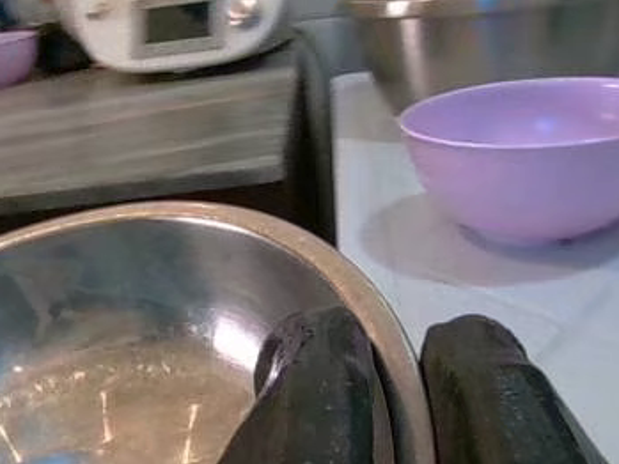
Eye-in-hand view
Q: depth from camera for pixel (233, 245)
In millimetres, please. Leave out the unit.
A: 153
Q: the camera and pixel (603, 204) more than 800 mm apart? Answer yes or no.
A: No.
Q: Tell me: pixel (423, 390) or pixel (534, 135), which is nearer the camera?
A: pixel (423, 390)
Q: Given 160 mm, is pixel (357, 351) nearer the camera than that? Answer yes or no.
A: Yes.
